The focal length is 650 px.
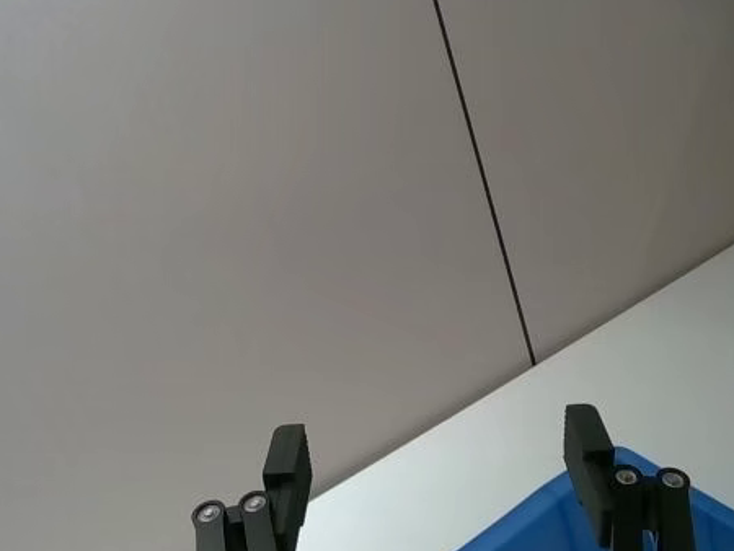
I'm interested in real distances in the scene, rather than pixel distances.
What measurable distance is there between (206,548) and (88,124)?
0.338m

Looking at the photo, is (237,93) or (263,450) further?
(263,450)

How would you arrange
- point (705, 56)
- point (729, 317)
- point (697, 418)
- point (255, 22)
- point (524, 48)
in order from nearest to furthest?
point (255, 22) → point (697, 418) → point (524, 48) → point (729, 317) → point (705, 56)

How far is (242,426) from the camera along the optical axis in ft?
1.681

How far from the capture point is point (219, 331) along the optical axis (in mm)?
488

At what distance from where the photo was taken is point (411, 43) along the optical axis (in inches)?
19.47

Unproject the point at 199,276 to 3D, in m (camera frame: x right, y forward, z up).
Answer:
(-0.119, 0.473, 0.000)

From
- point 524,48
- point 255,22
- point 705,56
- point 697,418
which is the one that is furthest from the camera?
point 705,56

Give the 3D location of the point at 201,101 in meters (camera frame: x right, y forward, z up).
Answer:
(-0.114, 0.445, 0.120)

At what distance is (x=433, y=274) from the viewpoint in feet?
1.804

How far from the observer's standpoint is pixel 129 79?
42.4cm

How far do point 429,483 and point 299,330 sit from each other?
6.20 inches

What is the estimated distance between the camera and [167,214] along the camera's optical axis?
0.454m

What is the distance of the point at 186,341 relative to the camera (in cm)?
48.0

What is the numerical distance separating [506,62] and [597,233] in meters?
0.196

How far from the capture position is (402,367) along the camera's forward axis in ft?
1.830

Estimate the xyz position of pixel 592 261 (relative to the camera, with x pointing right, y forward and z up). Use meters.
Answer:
(0.222, 0.618, 0.014)

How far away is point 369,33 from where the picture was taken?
1.574 ft

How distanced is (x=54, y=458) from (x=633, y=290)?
0.533 meters

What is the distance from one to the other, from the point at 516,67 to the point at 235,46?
0.240 m

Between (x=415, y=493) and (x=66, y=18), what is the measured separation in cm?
41.4

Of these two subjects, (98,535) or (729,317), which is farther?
(729,317)

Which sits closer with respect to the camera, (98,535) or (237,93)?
(237,93)
